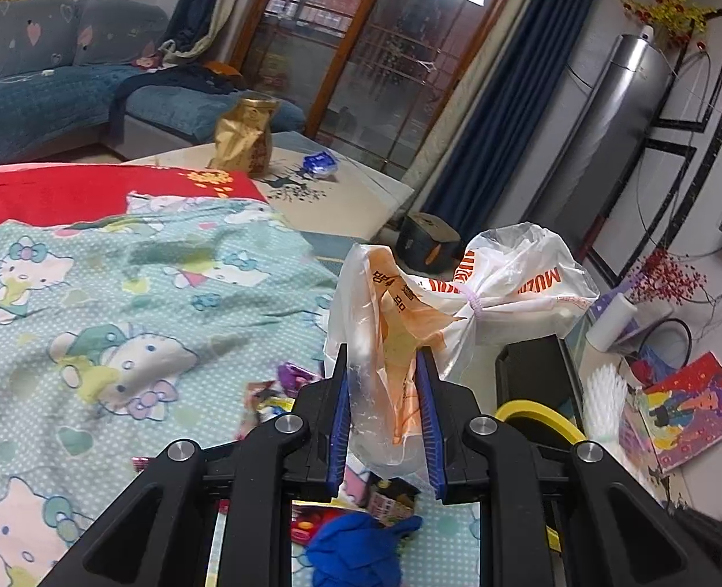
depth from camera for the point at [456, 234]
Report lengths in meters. approximately 1.941 meters
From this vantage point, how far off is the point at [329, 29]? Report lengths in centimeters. approximately 199.9 centimeters
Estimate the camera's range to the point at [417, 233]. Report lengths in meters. approximately 1.843 meters
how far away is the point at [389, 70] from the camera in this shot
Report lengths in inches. approximately 81.5 inches
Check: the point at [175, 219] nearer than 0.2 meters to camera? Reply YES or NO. NO
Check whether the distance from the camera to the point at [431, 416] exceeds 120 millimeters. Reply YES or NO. NO
